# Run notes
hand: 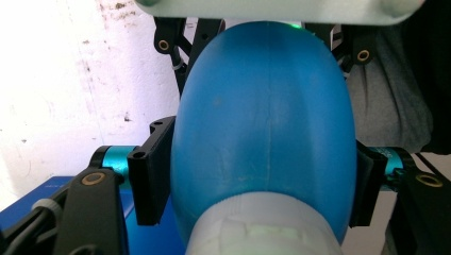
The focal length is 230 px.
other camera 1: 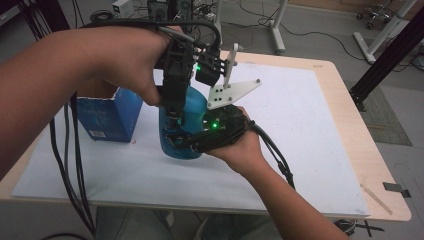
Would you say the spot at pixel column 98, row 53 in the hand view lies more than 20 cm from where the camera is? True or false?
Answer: True.
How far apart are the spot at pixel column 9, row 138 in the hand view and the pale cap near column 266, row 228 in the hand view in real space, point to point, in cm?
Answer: 41.1
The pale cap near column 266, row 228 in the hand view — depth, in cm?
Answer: 5.0
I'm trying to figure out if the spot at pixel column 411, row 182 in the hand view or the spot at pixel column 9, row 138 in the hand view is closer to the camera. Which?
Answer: spot at pixel column 411, row 182 in the hand view
